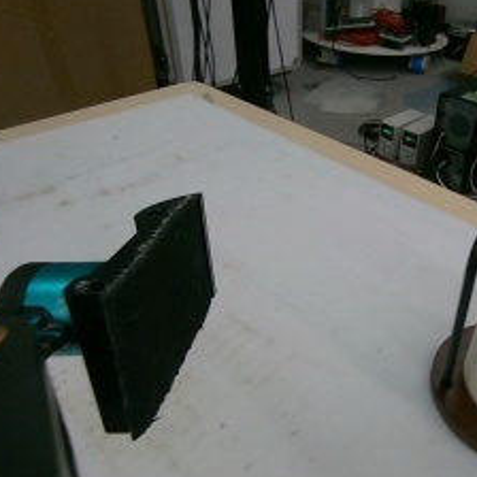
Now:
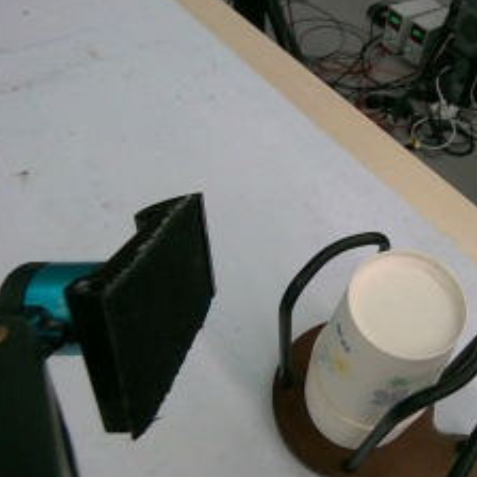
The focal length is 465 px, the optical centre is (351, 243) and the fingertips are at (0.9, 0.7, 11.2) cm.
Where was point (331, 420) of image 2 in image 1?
out of view
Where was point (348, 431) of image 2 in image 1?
out of view
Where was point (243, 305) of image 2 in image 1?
[376, 329]
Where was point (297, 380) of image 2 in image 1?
[455, 379]
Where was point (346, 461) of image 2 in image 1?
out of view
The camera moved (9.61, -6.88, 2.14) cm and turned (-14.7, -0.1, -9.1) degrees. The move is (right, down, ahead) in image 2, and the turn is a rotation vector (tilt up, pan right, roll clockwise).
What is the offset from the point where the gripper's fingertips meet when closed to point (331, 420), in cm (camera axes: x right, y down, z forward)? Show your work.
Same point in image 1: out of view, so can't triangulate
Depth ≈ 25.8 cm
Right of the camera = (x − centre x) × depth ÷ focal length = (331 − 351) × 25.8 ÷ 465 = -1.1 cm
Down from the camera = (y − centre y) × depth ÷ focal length = (420 − 243) × 25.8 ÷ 465 = 9.8 cm
From the fingertips = (right, down, depth) − fingertips = (-1.1, 9.8, 25.8) − (0.9, 0.7, 11.2) = (-2.0, 9.1, 14.6) cm
Between the fingers? no
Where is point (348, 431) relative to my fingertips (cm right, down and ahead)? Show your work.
Same point in image 1: out of view, so can't triangulate
Depth ≈ 25.3 cm
Right of the camera = (x − centre x) × depth ÷ focal length = (348 − 351) × 25.3 ÷ 465 = -0.2 cm
Down from the camera = (y − centre y) × depth ÷ focal length = (431 − 243) × 25.3 ÷ 465 = 10.2 cm
From the fingertips = (right, down, depth) − fingertips = (-0.2, 10.2, 25.3) − (0.9, 0.7, 11.2) = (-1.1, 9.5, 14.1) cm
Between the fingers? no
